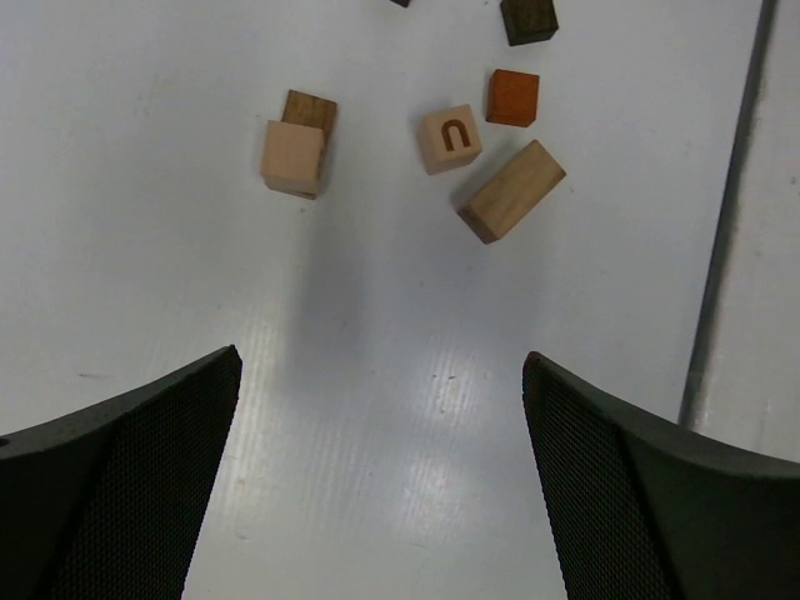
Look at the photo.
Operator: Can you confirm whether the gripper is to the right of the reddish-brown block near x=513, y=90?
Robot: No
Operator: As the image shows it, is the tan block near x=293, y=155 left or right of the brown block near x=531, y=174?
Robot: Left
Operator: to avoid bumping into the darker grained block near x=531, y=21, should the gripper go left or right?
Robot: Left
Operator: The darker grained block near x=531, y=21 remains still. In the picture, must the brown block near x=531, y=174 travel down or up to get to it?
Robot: Up
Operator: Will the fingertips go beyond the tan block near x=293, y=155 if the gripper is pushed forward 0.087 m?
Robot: No
